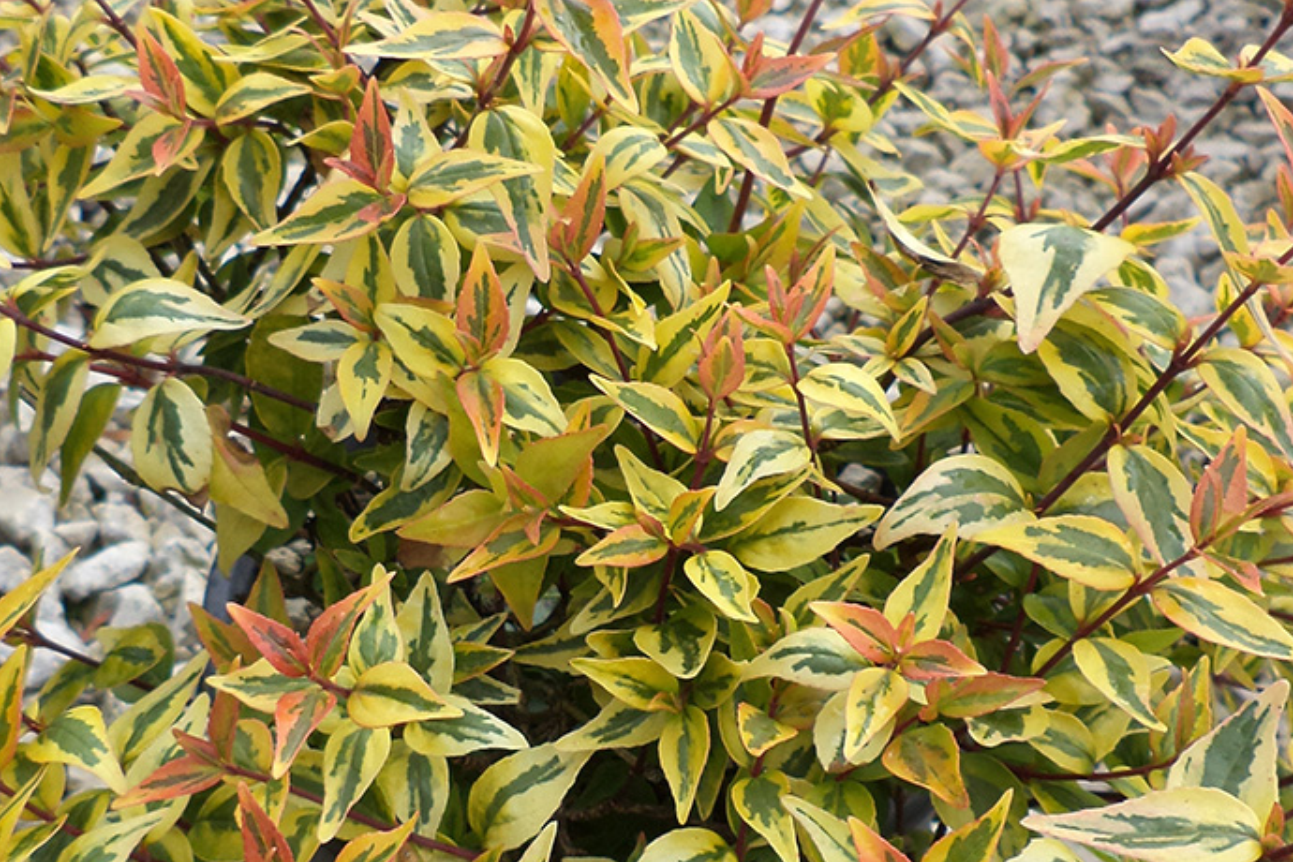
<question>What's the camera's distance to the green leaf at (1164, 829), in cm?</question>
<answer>~30.4 cm.</answer>
